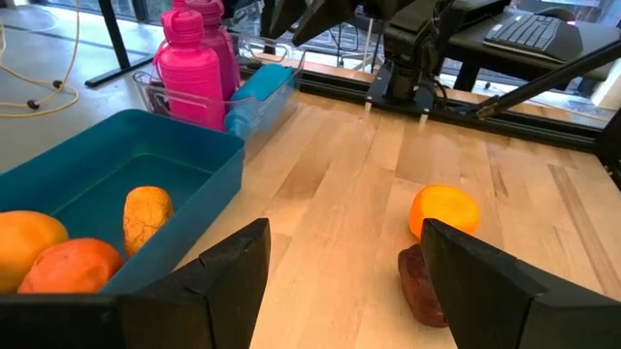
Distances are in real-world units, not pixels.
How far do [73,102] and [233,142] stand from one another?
2.461 metres

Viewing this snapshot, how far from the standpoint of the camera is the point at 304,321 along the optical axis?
11.19 inches

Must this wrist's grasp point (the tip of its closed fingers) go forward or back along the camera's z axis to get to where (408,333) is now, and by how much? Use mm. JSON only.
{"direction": "forward", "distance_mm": 173}

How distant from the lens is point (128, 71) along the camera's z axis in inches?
104.33

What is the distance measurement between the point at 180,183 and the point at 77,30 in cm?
390.2

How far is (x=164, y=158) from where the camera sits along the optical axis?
1.447ft

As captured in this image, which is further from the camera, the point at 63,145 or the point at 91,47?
the point at 91,47

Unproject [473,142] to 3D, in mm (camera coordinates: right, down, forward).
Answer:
(282, -62, 549)

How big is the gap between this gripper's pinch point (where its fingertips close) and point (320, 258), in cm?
23.8

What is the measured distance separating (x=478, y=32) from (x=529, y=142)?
1.349 feet

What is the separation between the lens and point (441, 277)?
9.2cm

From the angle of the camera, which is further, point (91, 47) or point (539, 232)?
point (91, 47)

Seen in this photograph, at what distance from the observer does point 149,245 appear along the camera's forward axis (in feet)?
0.867

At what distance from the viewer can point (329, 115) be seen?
1.911ft

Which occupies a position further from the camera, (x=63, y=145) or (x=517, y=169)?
(x=517, y=169)

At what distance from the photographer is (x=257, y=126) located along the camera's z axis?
479mm

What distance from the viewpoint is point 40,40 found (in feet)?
9.869

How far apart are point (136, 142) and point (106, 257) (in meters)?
0.230

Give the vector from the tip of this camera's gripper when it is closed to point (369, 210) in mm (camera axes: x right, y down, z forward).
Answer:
(61, 24, 291)

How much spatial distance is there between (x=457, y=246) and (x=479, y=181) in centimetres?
43.3

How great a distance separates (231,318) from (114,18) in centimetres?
307.5

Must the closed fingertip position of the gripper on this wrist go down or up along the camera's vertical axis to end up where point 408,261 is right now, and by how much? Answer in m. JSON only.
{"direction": "down", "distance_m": 0.062}

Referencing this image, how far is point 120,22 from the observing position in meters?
3.560

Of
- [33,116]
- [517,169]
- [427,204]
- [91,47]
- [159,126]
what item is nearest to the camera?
[427,204]

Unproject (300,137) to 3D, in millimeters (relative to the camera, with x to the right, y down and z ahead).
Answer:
(-22, -66, 520)

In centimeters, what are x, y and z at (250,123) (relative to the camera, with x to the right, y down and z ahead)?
(-8.7, -7.5, 43.7)

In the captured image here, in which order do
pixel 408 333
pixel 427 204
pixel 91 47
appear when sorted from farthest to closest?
pixel 91 47 > pixel 427 204 > pixel 408 333
